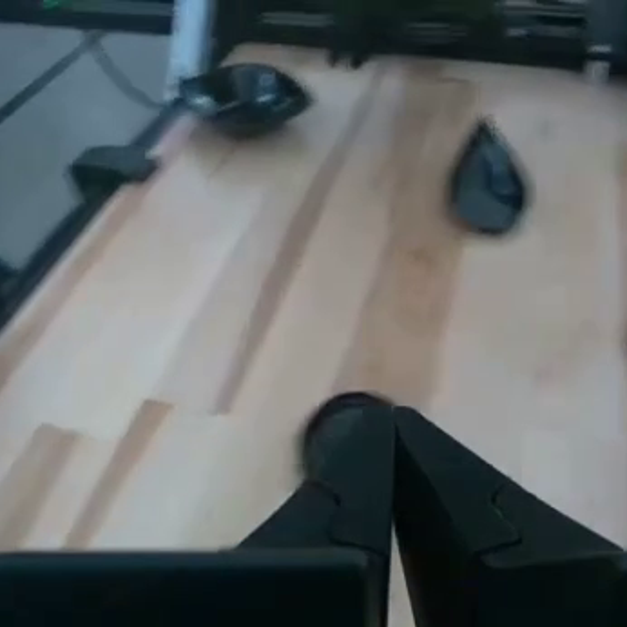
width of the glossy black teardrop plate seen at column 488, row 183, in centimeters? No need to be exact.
5 centimeters
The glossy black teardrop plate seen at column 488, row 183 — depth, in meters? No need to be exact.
0.37 meters
